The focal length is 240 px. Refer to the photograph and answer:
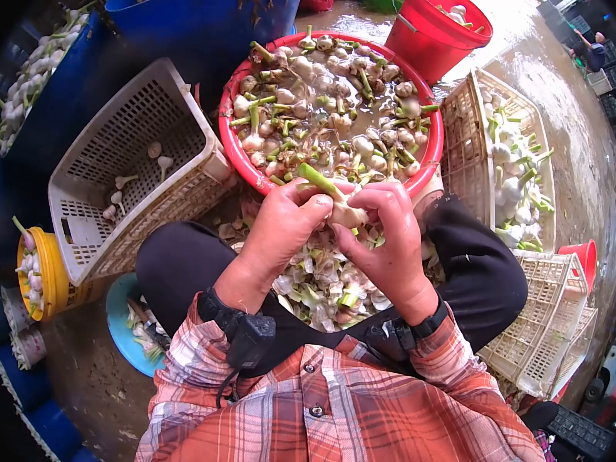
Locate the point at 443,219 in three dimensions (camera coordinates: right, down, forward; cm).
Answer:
(32.3, -2.8, 50.1)

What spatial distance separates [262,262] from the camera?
225mm

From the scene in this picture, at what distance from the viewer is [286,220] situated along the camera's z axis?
22.6cm

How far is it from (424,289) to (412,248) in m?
0.064

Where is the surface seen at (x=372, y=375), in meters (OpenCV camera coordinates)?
(0.072, 0.164, 0.227)

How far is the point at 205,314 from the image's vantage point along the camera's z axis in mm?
225

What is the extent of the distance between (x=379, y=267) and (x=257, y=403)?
0.190 m

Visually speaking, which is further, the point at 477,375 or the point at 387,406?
the point at 477,375

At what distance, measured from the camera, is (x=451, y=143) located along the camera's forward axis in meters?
0.612

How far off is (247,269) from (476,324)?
0.349m

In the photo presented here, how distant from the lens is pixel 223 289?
0.227 m

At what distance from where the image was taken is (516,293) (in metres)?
0.259

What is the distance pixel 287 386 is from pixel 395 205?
23.7cm

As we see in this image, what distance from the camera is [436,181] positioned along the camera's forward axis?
1.967ft

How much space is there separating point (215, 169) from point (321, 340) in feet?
1.361

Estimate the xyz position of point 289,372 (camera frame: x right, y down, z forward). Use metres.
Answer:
(-0.026, 0.186, 0.273)

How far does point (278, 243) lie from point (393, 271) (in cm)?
12.1

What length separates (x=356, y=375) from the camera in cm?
23.7

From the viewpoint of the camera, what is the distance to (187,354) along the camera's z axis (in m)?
0.225
